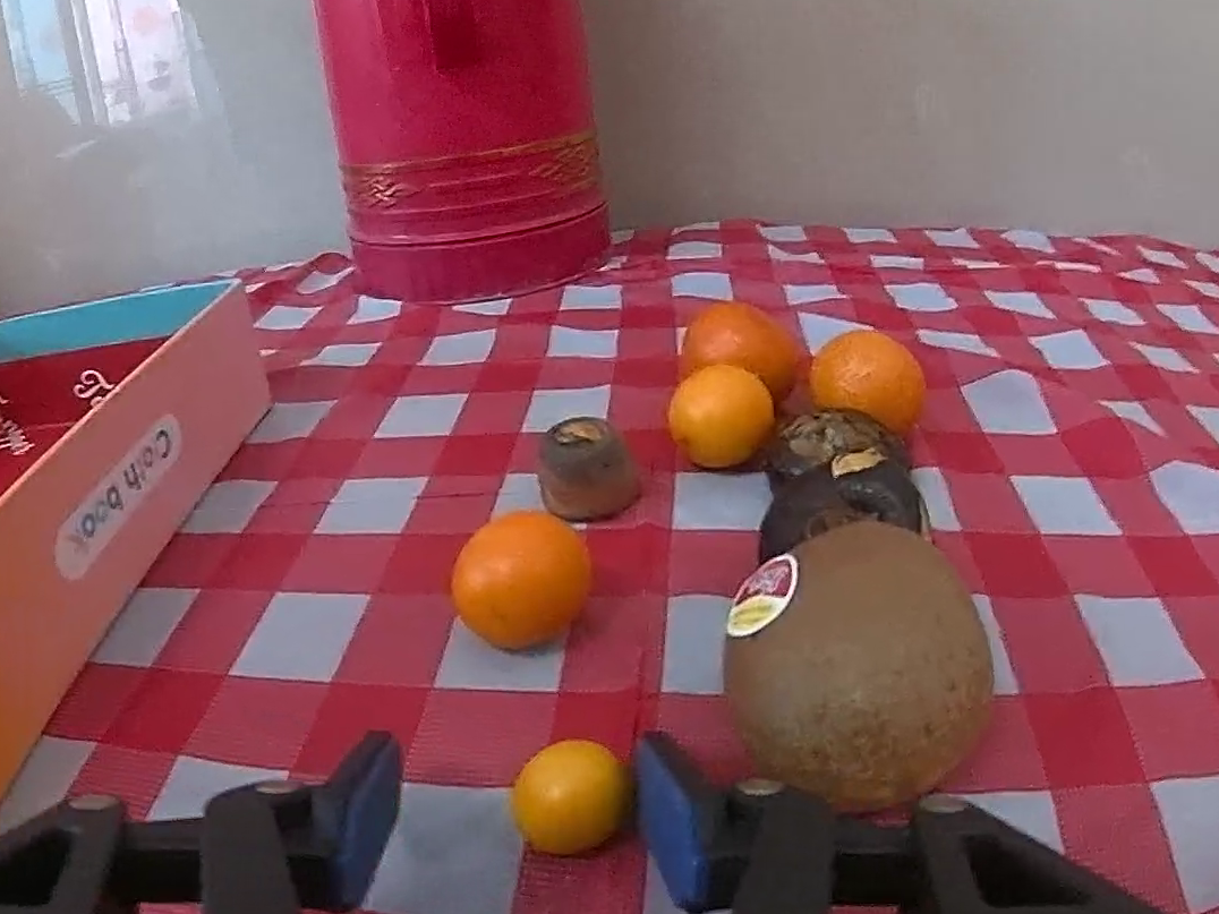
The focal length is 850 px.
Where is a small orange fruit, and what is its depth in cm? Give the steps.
Pixel: (522, 573)
Edge pixels: (477, 635), (567, 523)
Apparent size = sqrt((567 - 477)^2 + (635 - 523)^2) = 144 px
Actual size ≈ 3.3 cm
Distance from the camera = focal length * actual size / apparent size = 850 * 3.3 / 144 = 19.5 cm
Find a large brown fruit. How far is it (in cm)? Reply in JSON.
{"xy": [862, 691], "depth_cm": 13.5}
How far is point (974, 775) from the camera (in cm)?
15.2
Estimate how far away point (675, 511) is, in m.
0.243
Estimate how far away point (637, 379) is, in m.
0.323
